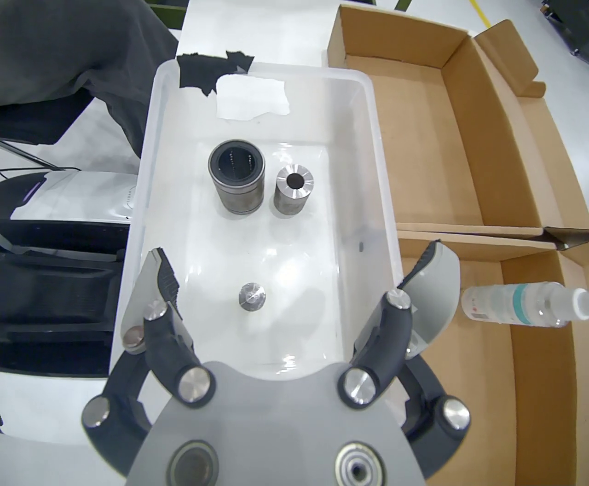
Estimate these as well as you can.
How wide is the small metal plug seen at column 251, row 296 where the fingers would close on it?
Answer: 2.3 centimeters
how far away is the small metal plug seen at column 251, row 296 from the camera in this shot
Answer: 18.9 centimeters
